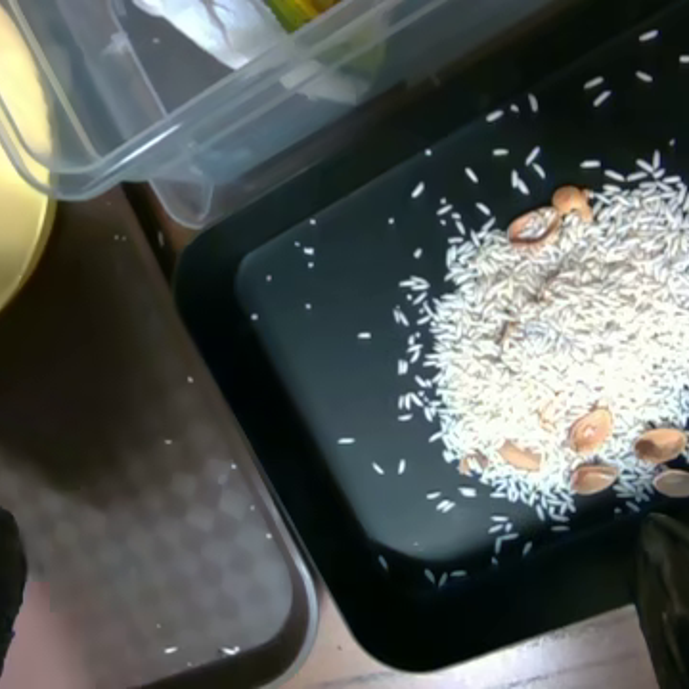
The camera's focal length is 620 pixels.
Question: Say how far the tool tip is from the black tray at <286, 383>. (in m) Answer in JSON.
Answer: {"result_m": 0.176}

Question: I need the approach-axis distance from the fingertips to the brown tray at <154, 517>. (in m) Answer in JSON.
Answer: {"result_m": 0.160}

Question: How much do the fingers need to go left or right to get in line with the brown tray at <154, 517>? (in m) Answer in JSON. Count left as positive.
Answer: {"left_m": 0.080}

